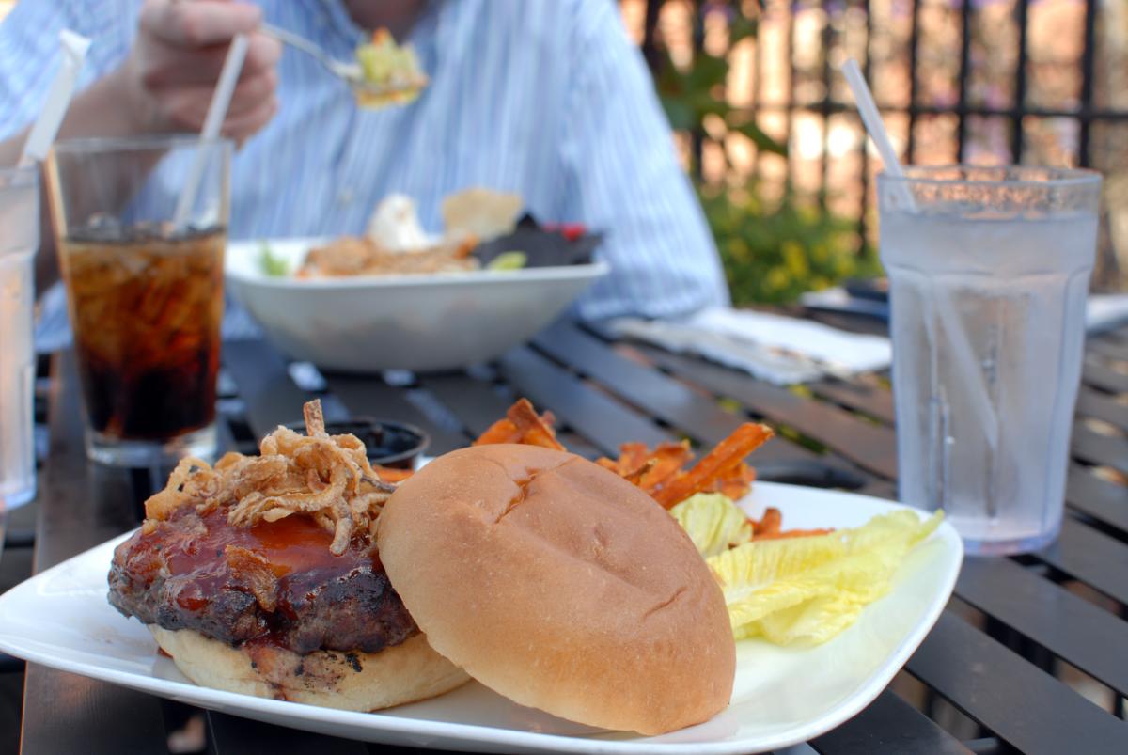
Operator: depth check: point (x=930, y=483) beyond the white bowl?
Robot: No
Operator: depth check: the top bun near (x=560, y=587) beyond the white straw near (x=941, y=294)?
Robot: No
Operator: depth check: the hamburger near (x=430, y=585) beyond the water glass near (x=989, y=342)?
Robot: No
Operator: depth check: point (x=1008, y=418) beyond point (x=618, y=560)?
Robot: Yes
Operator: Estimate how far the white bowl near (x=399, y=309) lies from the hamburger near (x=430, y=585) in the physical scene.
Robot: 42.0 cm
Operator: distance from camera to point (x=926, y=286)?
Robot: 71.5 cm
Operator: Now find how far the water glass near (x=989, y=342) is from point (x=926, y=286).
Robot: 3.4 cm
Operator: Please determine how far apart the white straw near (x=941, y=294) and the top bun near (x=560, y=587) are.
Robot: 25.6 cm
